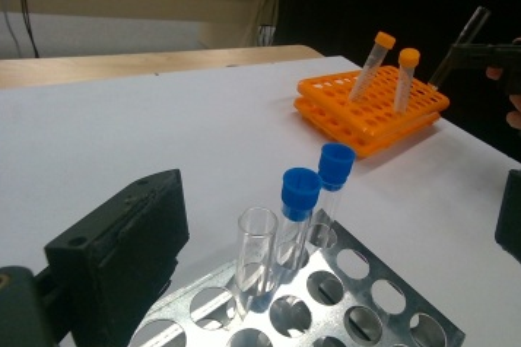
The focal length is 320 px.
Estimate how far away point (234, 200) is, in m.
0.280
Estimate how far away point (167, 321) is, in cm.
12.2
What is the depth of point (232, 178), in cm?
30.0
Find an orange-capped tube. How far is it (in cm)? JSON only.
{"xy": [384, 40], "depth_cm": 34.7}
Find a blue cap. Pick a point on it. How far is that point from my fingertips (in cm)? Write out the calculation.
Where the fingertips would meet: at (335, 180), depth ≈ 11.2 cm
Blue cap: at (299, 178), depth ≈ 13.2 cm
Ahead = object depth - fingertip depth = 13.2 - 11.2 = 2.0 cm
Right of the fingertips ≈ -1.3 cm
Down from the fingertips ≈ -0.1 cm
Straight-line distance = √(ahead² + right² + down²) = √(2.0² + (-1.3)² + (-0.1)²) = 2.4 cm
